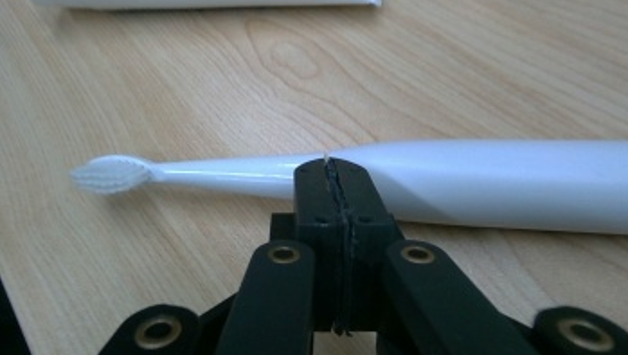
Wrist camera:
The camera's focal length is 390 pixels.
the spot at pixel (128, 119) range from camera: 15.1 cm
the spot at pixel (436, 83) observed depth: 14.3 cm
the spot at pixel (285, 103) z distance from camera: 14.6 cm
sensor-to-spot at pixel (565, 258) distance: 11.4 cm
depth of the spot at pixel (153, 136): 14.6 cm
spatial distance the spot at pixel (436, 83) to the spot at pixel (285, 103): 5.6 cm
